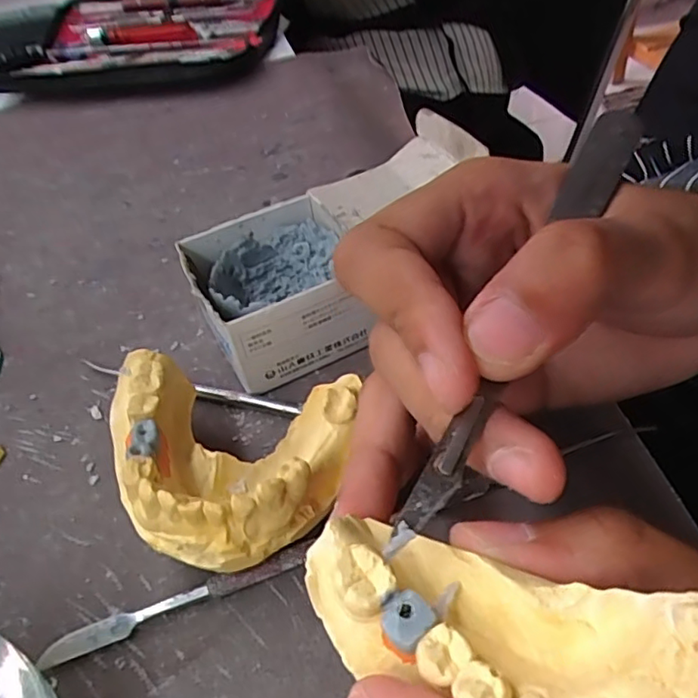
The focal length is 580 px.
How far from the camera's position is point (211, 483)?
0.512ft

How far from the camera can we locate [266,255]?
0.745 feet

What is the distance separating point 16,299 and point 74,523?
0.415 feet

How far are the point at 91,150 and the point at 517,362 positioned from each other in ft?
1.083

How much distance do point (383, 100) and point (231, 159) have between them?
0.132 m

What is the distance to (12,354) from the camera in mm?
229

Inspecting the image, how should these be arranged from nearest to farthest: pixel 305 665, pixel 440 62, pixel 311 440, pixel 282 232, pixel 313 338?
pixel 305 665 < pixel 311 440 < pixel 313 338 < pixel 282 232 < pixel 440 62

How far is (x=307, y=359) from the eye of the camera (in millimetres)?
200

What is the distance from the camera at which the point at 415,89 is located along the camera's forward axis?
80.9 cm

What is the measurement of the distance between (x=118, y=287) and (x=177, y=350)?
0.054 metres

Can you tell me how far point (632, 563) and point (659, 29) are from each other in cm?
220.3

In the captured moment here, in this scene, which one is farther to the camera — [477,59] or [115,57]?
[477,59]

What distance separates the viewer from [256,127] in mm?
344

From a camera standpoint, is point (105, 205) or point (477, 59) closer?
point (105, 205)

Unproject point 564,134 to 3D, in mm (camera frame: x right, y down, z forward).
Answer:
(793, -791, 2148)

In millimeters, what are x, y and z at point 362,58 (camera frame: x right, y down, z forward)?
(10, -210, 420)

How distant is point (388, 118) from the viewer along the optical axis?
15.02 inches

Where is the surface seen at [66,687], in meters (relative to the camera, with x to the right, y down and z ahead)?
(-0.069, 0.082, 0.142)

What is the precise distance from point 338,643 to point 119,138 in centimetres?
34.3

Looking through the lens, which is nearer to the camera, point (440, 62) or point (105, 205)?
point (105, 205)

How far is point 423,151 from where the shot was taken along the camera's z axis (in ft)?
0.741

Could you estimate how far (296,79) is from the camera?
388 millimetres

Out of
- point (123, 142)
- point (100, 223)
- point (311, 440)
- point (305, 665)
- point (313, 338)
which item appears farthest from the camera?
point (123, 142)
